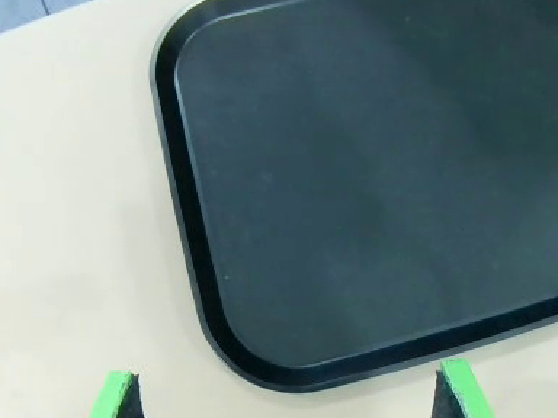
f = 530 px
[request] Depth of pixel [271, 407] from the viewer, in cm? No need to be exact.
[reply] Approximately 30 cm
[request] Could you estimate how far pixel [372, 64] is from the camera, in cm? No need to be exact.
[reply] Approximately 34 cm
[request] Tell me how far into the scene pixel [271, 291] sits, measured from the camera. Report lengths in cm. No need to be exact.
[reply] Approximately 31 cm
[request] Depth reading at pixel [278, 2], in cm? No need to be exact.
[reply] Approximately 35 cm
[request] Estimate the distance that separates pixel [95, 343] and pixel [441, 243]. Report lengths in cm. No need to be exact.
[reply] Approximately 23 cm
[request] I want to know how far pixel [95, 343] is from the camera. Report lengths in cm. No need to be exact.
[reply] Approximately 32 cm
